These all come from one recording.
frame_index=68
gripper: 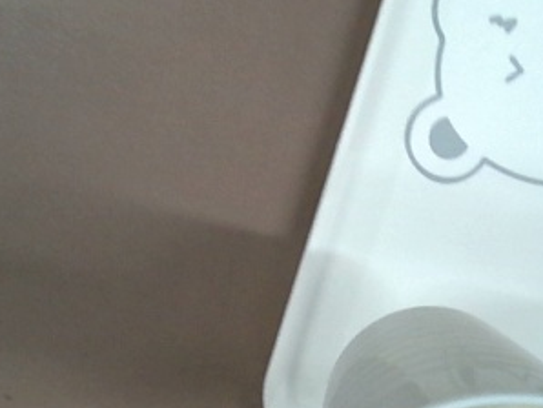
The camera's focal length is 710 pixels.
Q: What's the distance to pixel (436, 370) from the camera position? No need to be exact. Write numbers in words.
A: Fifteen centimetres
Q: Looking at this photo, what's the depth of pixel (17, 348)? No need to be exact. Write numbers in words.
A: Twenty-seven centimetres
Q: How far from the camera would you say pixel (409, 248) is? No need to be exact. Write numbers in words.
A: Twenty-five centimetres
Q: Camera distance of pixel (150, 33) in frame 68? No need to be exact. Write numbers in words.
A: Twenty-five centimetres
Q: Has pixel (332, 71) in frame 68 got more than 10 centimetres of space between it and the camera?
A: Yes
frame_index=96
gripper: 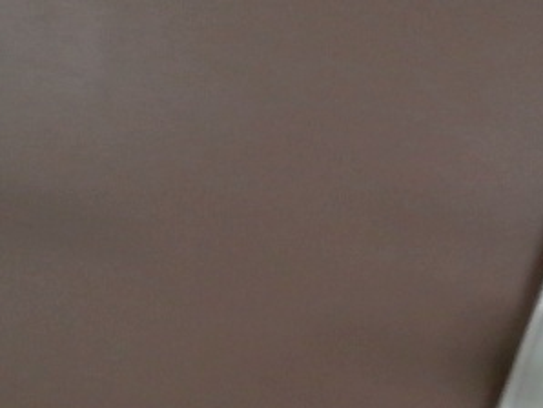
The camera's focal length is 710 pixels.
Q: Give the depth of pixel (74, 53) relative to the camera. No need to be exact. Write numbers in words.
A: Forty-three centimetres
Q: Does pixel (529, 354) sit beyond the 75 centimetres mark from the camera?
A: No
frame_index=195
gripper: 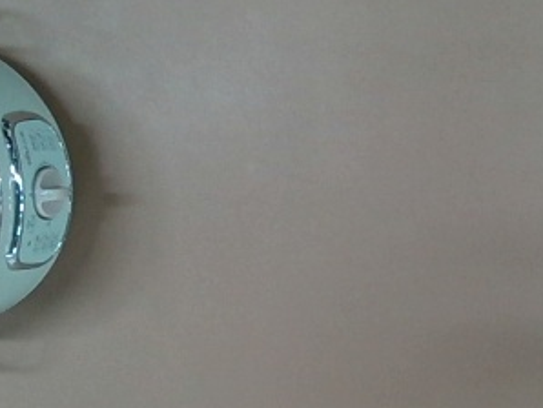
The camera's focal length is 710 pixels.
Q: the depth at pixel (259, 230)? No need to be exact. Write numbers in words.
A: Sixty-three centimetres
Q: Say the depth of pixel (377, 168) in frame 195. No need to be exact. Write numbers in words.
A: Sixty-one centimetres
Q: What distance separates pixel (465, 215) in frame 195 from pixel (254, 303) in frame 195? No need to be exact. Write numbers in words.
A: Twenty centimetres
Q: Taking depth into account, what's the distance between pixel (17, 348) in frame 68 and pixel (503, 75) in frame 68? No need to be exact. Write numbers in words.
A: Twenty centimetres
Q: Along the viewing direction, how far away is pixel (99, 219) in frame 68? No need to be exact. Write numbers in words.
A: Twenty-six centimetres
